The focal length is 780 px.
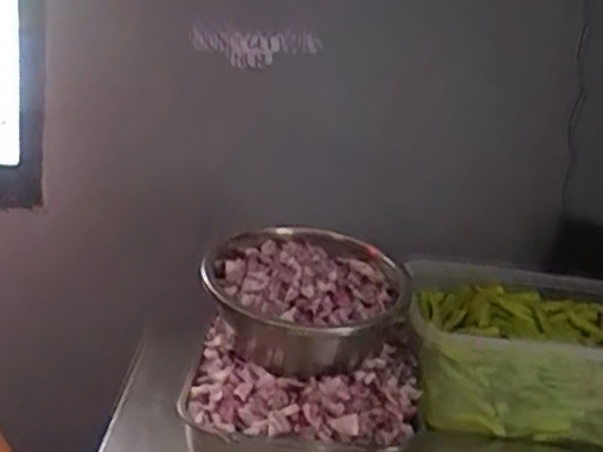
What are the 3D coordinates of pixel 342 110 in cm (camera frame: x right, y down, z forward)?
(8.3, -23.1, 156.5)

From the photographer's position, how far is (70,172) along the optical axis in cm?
133.0

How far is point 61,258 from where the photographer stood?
1.35 metres

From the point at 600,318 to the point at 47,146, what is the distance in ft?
2.99

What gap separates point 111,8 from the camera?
48.82 inches

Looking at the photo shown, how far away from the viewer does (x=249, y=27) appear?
1210 millimetres

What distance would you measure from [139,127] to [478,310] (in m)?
0.63

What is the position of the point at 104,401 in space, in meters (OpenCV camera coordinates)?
(-0.335, 0.300, 1.348)

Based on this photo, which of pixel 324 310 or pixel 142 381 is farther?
pixel 142 381

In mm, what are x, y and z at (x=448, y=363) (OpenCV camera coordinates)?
(178, 168, 946)

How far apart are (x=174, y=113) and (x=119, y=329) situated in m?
0.39

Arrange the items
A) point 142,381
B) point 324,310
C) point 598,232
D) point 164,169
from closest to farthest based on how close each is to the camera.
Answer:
1. point 324,310
2. point 142,381
3. point 598,232
4. point 164,169

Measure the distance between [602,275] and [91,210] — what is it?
83.3 cm

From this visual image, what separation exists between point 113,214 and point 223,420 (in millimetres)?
614

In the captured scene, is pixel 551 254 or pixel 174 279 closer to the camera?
pixel 551 254

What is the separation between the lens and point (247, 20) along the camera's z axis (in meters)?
1.21

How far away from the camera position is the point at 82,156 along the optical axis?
132.8cm

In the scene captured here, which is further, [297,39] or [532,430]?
[297,39]

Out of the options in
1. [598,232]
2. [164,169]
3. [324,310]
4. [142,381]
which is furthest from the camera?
[164,169]

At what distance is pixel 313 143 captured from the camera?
1.61 m

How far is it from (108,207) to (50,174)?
109 millimetres

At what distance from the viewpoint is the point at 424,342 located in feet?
3.14

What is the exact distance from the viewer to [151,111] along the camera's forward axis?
1.30 metres
